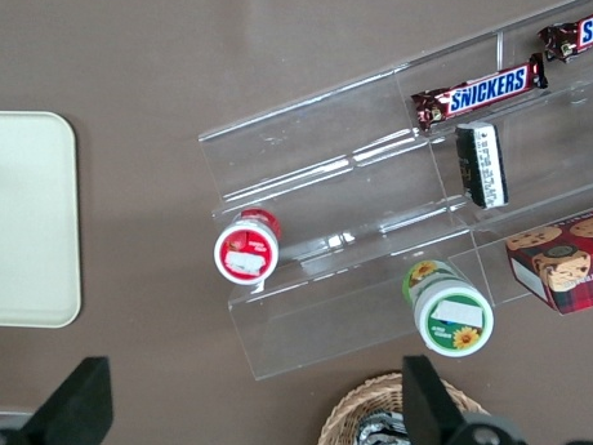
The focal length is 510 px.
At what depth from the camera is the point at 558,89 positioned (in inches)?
20.12

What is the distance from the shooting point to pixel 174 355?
629 millimetres

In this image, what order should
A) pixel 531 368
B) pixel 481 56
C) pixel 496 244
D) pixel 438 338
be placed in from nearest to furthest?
pixel 438 338, pixel 496 244, pixel 481 56, pixel 531 368

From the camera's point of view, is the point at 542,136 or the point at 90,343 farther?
the point at 90,343

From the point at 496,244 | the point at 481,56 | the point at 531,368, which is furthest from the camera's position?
the point at 531,368

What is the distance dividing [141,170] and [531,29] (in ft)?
1.488

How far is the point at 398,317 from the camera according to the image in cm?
49.7

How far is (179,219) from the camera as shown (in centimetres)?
59.4

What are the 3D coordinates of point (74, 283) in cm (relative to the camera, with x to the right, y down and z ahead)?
(-26.4, 7.1, 61.5)

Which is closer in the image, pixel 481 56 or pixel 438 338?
pixel 438 338

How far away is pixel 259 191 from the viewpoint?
1.888ft

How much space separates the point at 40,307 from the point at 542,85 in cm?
60.4

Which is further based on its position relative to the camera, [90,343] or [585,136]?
[90,343]

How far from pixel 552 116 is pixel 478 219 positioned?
0.140 meters

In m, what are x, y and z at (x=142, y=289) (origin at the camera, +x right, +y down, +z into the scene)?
(-0.183, 0.079, 0.613)

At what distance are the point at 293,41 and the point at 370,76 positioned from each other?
0.304 ft

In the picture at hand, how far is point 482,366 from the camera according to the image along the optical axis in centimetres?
61.0

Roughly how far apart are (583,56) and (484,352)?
34.3 centimetres

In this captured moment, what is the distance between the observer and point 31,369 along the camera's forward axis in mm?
649

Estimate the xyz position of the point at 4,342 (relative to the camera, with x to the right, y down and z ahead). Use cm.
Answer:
(-35.8, 14.6, 64.3)

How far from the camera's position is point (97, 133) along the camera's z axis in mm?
580

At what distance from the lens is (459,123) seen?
51.8 centimetres

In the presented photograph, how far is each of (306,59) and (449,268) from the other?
282 mm
